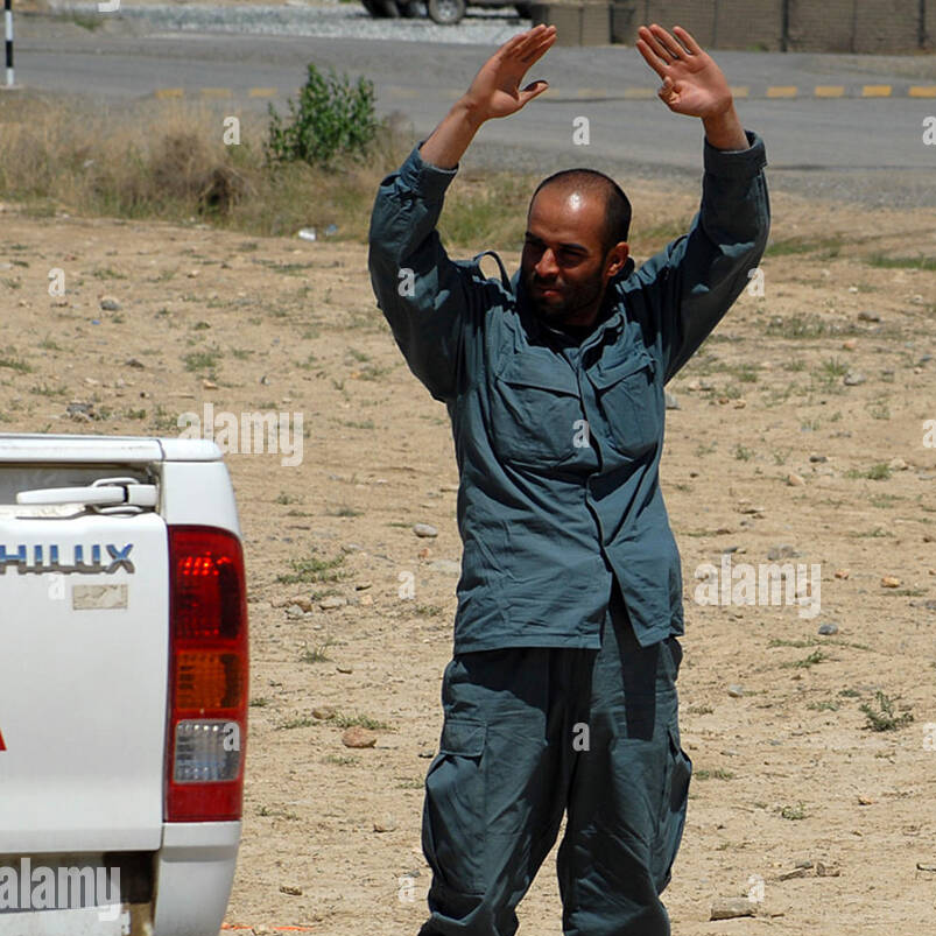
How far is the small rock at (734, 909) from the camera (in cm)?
1207.0
